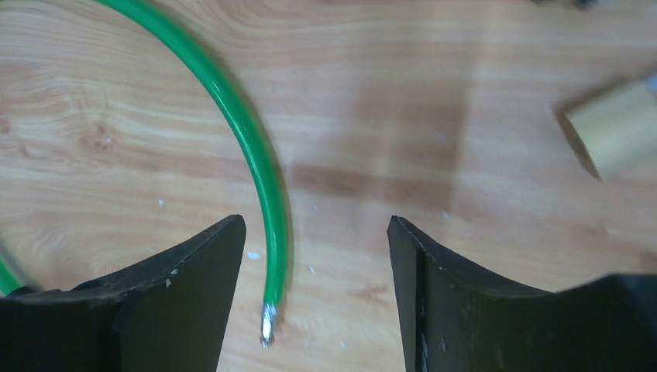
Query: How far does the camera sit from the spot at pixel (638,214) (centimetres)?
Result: 14.1
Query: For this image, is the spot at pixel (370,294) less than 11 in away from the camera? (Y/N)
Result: Y
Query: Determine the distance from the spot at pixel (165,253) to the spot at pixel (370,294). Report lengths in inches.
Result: 4.9
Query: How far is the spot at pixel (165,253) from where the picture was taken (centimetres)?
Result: 9.9
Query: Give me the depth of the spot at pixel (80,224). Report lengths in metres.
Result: 0.242
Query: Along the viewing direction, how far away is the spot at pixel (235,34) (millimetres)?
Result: 167
